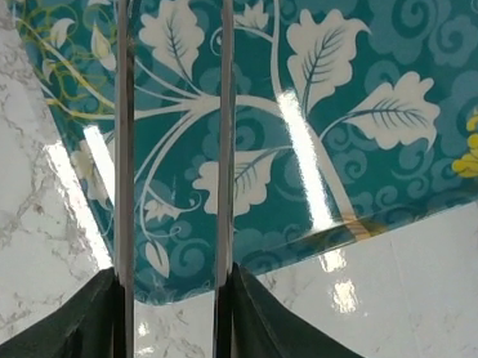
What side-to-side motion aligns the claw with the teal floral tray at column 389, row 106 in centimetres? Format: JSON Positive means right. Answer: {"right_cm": 12.7}
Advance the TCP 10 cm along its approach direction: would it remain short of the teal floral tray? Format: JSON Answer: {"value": true}
